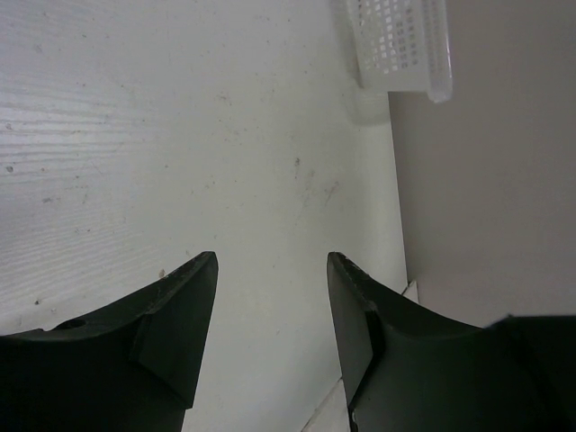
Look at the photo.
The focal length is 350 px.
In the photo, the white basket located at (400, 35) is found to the right of the gripper.
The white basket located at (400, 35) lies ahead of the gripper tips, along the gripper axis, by 41.0cm.
